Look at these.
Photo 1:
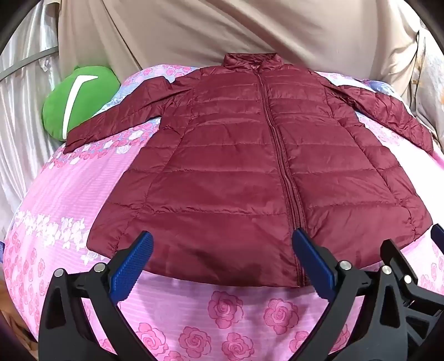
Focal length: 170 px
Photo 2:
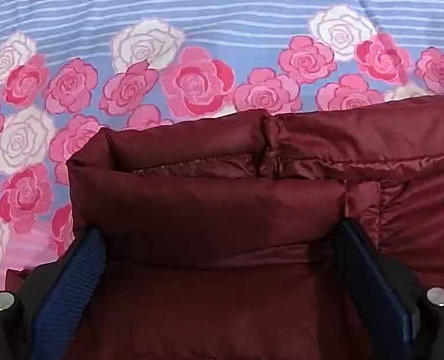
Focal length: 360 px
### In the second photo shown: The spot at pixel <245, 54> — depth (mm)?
about 153 millimeters

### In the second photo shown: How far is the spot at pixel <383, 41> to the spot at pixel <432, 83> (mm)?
about 31 millimeters

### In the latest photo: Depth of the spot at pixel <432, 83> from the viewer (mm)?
about 140 millimeters

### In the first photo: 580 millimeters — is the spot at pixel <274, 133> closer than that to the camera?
yes

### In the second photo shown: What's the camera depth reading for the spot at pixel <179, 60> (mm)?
about 156 millimeters

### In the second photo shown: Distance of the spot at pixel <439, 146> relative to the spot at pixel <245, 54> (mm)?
about 92 millimeters

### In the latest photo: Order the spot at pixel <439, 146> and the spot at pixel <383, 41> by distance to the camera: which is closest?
the spot at pixel <439, 146>

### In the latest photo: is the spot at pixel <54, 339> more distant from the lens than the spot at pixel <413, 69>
no

